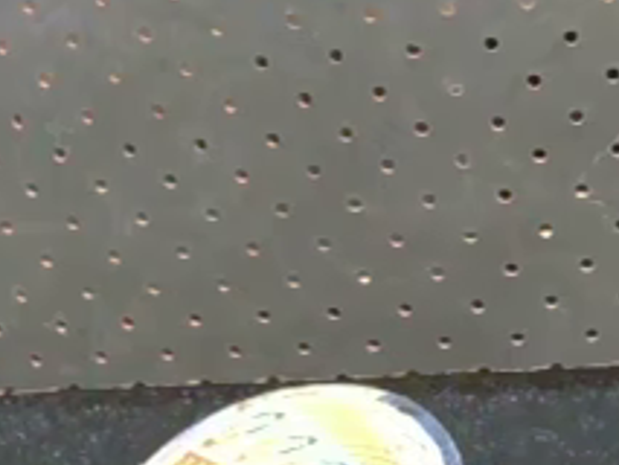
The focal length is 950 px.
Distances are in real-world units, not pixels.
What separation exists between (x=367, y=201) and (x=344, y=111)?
3.2 centimetres

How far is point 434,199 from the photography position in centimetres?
32.3

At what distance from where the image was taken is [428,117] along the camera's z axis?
31.5 centimetres

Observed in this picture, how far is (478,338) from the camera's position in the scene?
334mm

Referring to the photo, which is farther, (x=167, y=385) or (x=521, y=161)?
(x=167, y=385)

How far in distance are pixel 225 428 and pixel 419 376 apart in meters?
0.10

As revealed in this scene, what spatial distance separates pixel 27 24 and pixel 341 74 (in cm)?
10.9

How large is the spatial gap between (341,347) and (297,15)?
0.388 ft

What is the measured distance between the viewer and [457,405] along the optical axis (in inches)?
12.99

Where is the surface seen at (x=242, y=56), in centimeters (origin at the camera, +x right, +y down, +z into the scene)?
(-2.1, -5.9, 32.6)

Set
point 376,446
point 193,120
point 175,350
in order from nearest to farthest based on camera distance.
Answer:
point 376,446
point 193,120
point 175,350

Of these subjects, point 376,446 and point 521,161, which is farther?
point 521,161

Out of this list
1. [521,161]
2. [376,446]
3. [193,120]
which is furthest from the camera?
[193,120]

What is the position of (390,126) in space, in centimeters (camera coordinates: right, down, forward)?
(2.8, -3.6, 32.0)

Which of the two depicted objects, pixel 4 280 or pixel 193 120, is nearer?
pixel 193 120

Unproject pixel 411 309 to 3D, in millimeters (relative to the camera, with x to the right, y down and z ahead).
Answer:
(37, 27, 338)

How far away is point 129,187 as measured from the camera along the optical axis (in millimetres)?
353

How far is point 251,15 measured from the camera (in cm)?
32.1

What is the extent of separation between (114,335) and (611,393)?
7.21 inches

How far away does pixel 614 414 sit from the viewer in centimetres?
30.9

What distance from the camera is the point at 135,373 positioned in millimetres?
377

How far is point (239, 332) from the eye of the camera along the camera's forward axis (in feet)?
1.18

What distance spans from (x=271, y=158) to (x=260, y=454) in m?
0.10
